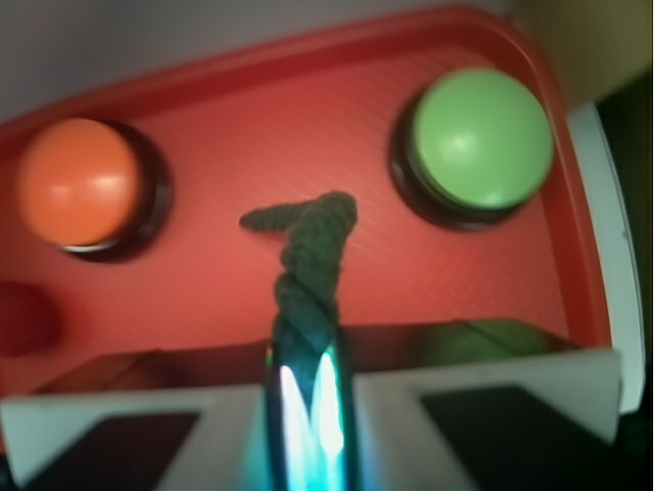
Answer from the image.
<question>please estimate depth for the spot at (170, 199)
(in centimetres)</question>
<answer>Roughly 21.1 cm</answer>
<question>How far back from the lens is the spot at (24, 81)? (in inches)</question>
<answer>Roughly 8.4 in</answer>
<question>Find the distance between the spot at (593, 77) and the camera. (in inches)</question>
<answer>Roughly 6.5 in</answer>
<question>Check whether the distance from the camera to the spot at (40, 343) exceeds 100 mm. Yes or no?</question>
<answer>Yes</answer>
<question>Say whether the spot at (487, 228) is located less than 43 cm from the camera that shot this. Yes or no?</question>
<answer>Yes</answer>
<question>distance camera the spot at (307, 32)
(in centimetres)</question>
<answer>Roughly 21.1 cm</answer>
